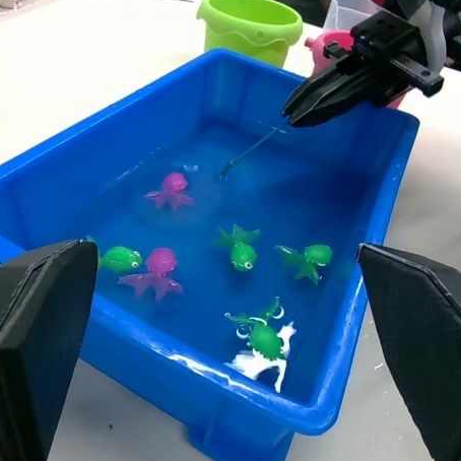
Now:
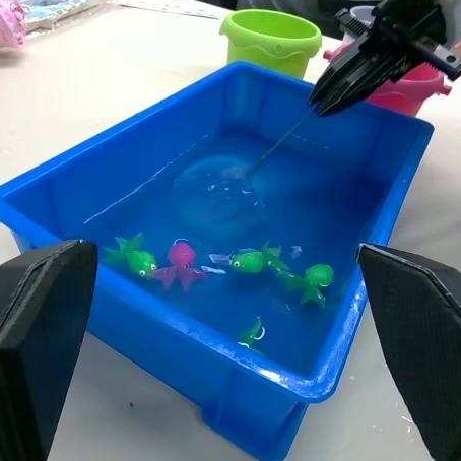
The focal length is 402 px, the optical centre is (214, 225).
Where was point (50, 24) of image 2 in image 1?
[12, 3]
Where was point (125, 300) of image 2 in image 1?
[102, 321]
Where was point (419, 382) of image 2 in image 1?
on the gripper
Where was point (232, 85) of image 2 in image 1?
[211, 74]
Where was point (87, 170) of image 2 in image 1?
[56, 168]
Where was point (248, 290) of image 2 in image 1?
[233, 296]
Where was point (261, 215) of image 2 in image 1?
[244, 213]
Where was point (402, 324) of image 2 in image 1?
on the gripper
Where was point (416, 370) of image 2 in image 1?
on the gripper
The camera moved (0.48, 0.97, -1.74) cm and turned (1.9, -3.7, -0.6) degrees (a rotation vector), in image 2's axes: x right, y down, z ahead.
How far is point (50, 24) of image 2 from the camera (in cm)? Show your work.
Match in image 1: (12, 3)
Lens distortion: small
Without the rotation = (12, 3) rotated by (-1.9, 3.7, 0.6) degrees = (49, 24)
Parallax in x = 49 − 50 = -1 px, too small to triangulate
Depth ≈ 63.5 cm
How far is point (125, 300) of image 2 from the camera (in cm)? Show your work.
Match in image 1: (102, 321)
Lens distortion: small
Without the rotation = (102, 321) rotated by (-1.9, 3.7, 0.6) degrees = (128, 333)
Parallax in y = 333 − 300 = 33 px
Pixels from centre = 333 − 225 = 108 px
Depth = (focal length × move down − pixels from centre × move ahead) / parallax = (402 × 0.97 − 108 × (-1.74)) / 33 = (389.94 − (-187.92)) / 33 = 577.86 / 33 = 17.5 cm
